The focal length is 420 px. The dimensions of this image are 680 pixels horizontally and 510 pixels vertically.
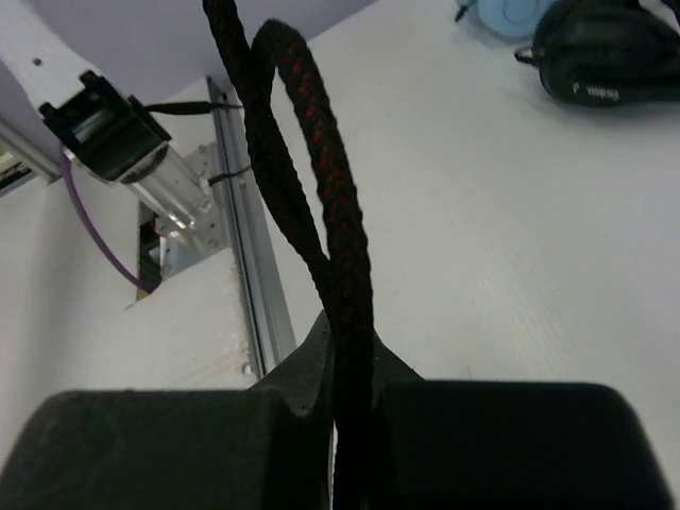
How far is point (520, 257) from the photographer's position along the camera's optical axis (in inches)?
12.33

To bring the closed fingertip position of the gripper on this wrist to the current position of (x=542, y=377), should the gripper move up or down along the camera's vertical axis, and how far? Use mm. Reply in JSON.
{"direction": "down", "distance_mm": 53}

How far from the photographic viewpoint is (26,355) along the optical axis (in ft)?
1.550

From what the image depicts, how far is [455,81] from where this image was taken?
1.485 ft

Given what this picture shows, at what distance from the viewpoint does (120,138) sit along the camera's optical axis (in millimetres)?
379

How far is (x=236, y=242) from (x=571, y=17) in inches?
14.29

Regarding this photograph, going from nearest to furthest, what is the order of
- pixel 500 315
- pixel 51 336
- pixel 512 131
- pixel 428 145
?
1. pixel 500 315
2. pixel 512 131
3. pixel 428 145
4. pixel 51 336

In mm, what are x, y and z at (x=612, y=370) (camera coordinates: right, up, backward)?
(162, -68, -250)

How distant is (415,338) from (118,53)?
62.1 centimetres

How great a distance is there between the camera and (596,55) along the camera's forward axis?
31.9cm

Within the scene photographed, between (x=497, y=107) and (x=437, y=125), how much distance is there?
0.196 feet

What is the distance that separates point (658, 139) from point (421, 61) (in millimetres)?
273

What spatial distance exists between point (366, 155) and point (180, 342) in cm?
26.3

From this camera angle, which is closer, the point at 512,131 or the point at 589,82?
the point at 589,82

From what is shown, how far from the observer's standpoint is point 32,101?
0.355 meters

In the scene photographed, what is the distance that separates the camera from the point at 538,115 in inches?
15.04

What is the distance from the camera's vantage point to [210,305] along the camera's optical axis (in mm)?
401

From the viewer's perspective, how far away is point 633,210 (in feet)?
0.982

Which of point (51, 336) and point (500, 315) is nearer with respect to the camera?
point (500, 315)

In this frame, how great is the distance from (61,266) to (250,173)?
0.946 feet

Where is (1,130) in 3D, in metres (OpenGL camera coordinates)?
(-0.518, 0.193, -0.623)

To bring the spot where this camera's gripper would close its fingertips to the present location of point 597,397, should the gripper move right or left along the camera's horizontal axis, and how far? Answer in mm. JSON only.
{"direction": "right", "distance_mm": 23}

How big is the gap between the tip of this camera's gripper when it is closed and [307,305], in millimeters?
218

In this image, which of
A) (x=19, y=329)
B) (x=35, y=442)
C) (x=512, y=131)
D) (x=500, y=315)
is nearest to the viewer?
(x=35, y=442)

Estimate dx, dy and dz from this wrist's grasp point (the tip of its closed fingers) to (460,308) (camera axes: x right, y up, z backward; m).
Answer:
(0.087, -0.014, -0.161)

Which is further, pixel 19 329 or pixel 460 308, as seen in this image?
pixel 19 329

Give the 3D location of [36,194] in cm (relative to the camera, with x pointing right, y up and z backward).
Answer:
(-51.9, 10.6, -69.4)
